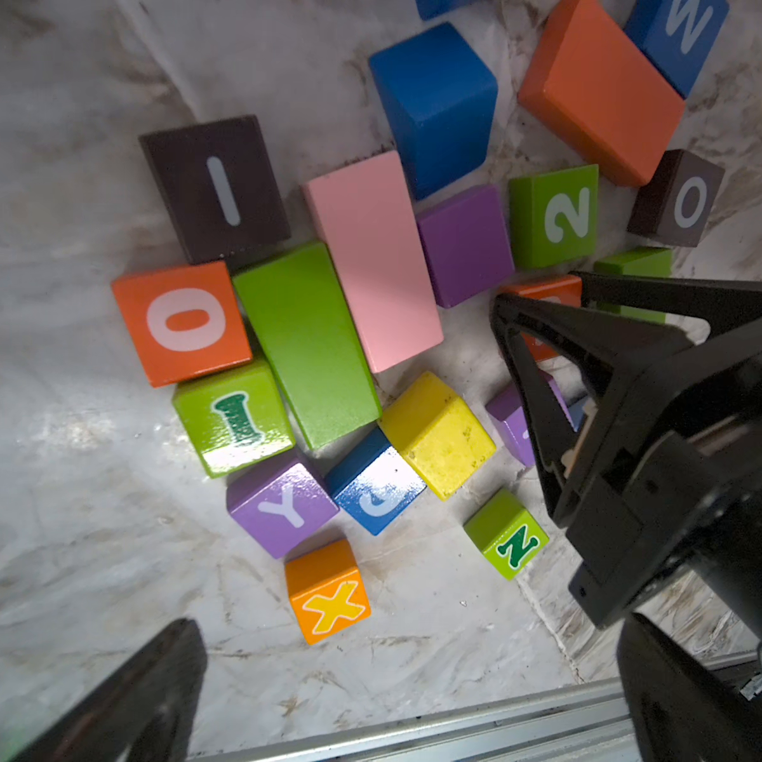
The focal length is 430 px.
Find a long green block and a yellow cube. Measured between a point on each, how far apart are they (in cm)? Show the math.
Long green block: at (649, 260), depth ≈ 17.8 cm
Yellow cube: at (433, 430), depth ≈ 14.8 cm
Gap across the image ≈ 11.2 cm
Depth gap = 17.8 − 14.8 = 3.0 cm
Total distance = √(gap across the image² + depth gap²) = √(11.2² + 3.0²) = 11.6 cm
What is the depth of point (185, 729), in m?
0.086
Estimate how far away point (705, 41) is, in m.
0.153
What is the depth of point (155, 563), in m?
0.157
